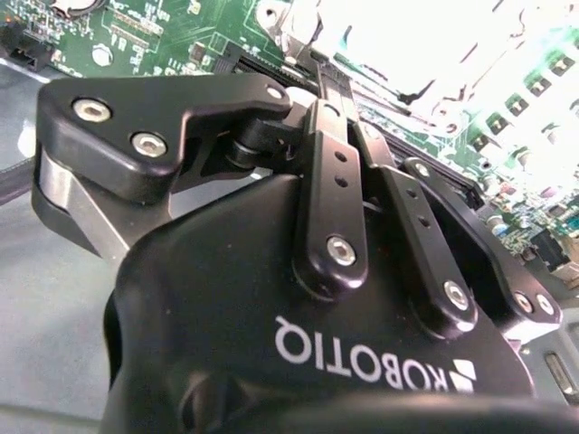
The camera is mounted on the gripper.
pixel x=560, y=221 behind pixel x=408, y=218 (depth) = 12.2 centimeters.
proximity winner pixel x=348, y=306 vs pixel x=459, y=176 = Pixel x=348, y=306.
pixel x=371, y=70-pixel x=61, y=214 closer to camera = Pixel x=61, y=214.
